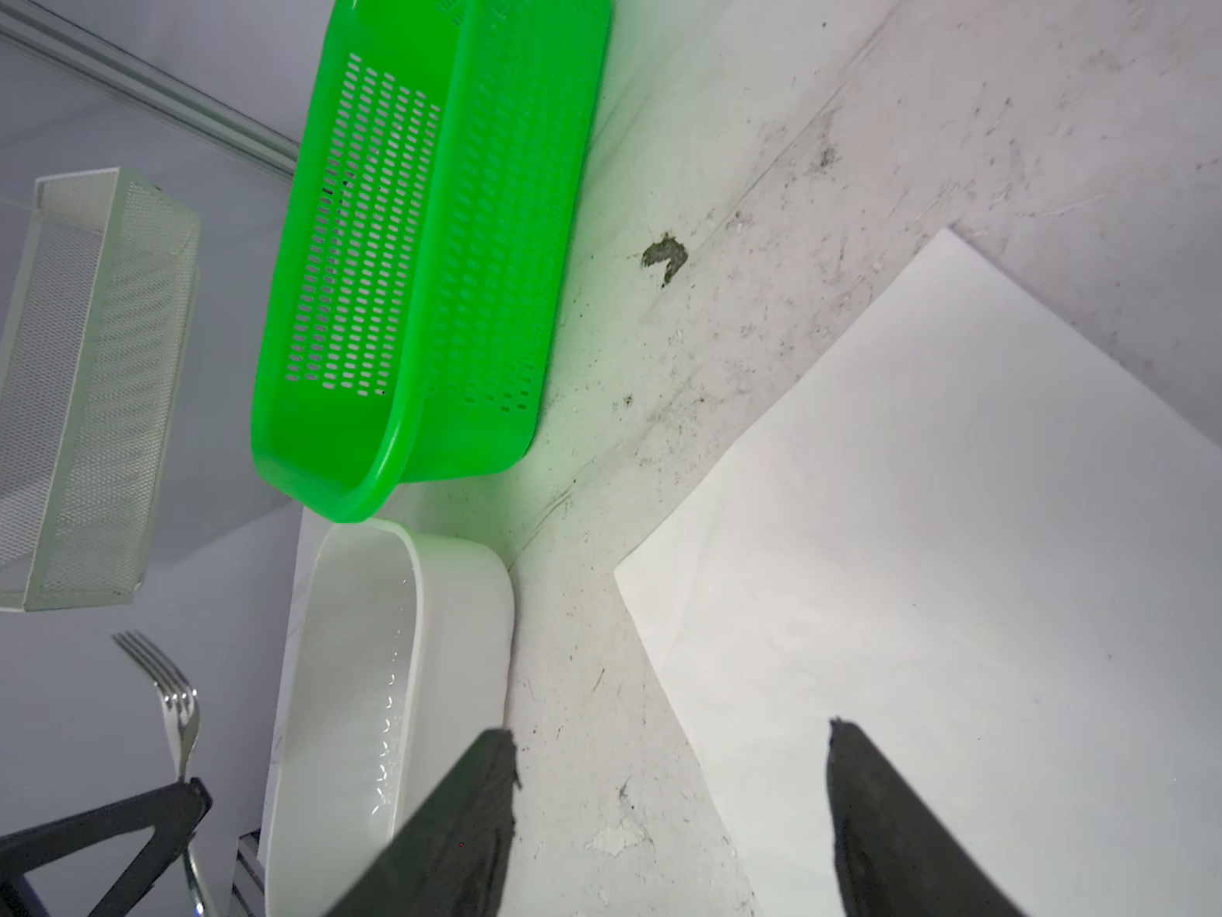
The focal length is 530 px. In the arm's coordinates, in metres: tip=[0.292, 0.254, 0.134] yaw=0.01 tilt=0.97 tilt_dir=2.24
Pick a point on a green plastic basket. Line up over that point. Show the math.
Green plastic basket: pixel (451, 111)
Going straight down, the gripper lands at: (883, 675)
Gap right in the picture ≈ -0.124 m
Gap up in the picture ≈ 0.217 m
Picture right, in the arm's axes = (cos(yaw), sin(yaw)) = (cos(0.01), sin(0.01)) = (1.000, 0.010)
Picture up, in the arm's axes = (-sin(yaw), cos(yaw)) = (-0.010, 1.000)
Move = gap right · picture right + gap up · picture up = -0.124 · (1.000, 0.010) + 0.217 · (-0.010, 1.000) = (-0.126, 0.216) m
Target = tip + move = (0.292, 0.254) + (-0.126, 0.216) = (0.166, 0.470) m
Length of the move = √((-0.126)² + 0.216²) = 0.250 m
Lined up before the move (within 0.02 m)? 0.250 ≥ 0.02, so no
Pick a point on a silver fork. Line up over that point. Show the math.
Silver fork: pixel (181, 711)
Going straight down, the gripper lands at: (883, 675)
Gap right in the picture ≈ -0.247 m
Gap up in the picture ≈ -0.021 m
Picture right, in the arm's axes = (cos(yaw), sin(yaw)) = (cos(0.01), sin(0.01)) = (1.000, 0.010)
Picture up, in the arm's axes = (-sin(yaw), cos(yaw)) = (-0.010, 1.000)
Move = gap right · picture right + gap up · picture up = -0.247 · (1.000, 0.010) + (-0.021) · (-0.010, 1.000) = (-0.247, -0.023) m
Target = tip + move = (0.292, 0.254) + (-0.247, -0.023) = (0.045, 0.231) m
Length of the move = √((-0.247)² + (-0.023)²) = 0.248 m
Lined up before the move (within 0.02 m)? 0.248 ≥ 0.02, so no
